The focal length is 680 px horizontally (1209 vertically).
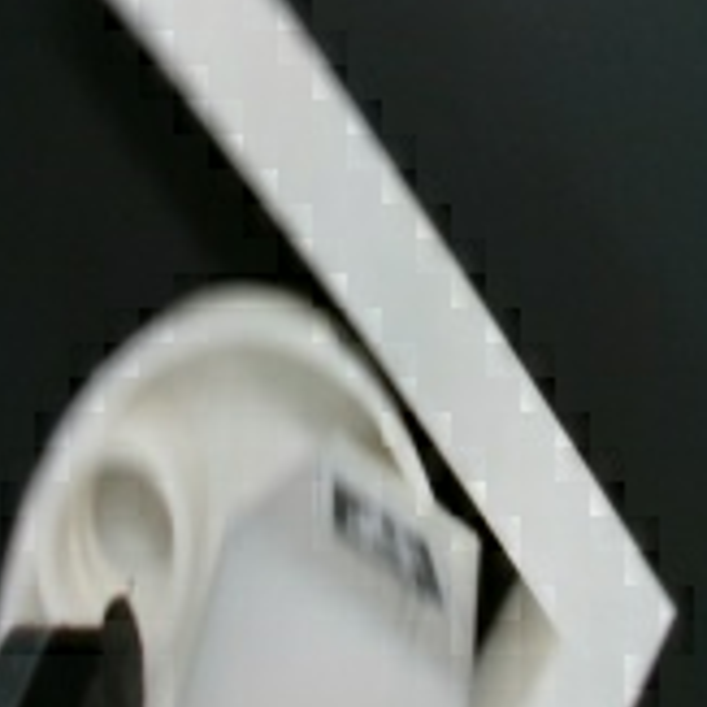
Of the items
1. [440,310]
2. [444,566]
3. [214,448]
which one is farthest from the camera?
[214,448]

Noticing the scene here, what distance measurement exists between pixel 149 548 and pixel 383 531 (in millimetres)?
78

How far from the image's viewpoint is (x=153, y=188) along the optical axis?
0.176m

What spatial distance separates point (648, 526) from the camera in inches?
7.40

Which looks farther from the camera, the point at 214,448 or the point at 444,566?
the point at 214,448

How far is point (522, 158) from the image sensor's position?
0.588 ft

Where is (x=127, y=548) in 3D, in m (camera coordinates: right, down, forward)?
(-0.056, 0.027, 0.176)

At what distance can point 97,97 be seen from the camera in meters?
0.174

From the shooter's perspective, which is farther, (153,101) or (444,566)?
(153,101)

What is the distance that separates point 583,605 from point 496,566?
3.1 cm

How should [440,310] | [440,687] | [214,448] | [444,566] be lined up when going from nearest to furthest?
[440,687], [444,566], [440,310], [214,448]

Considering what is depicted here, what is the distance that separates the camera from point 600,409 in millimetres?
185

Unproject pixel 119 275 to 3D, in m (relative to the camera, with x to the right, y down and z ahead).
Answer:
(-0.059, -0.011, 0.177)

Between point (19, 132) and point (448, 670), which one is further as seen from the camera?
point (19, 132)

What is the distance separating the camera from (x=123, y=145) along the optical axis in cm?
17.5

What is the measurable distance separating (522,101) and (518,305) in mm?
31

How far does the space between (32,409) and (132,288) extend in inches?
1.18

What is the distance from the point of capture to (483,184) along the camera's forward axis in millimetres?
179

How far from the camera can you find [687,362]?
0.185 meters

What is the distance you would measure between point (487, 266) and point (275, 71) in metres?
0.067

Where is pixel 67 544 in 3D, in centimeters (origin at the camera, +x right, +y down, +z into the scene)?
(-6.4, 2.4, 16.0)

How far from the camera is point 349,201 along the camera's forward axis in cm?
14.8

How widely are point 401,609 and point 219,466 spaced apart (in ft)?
0.271
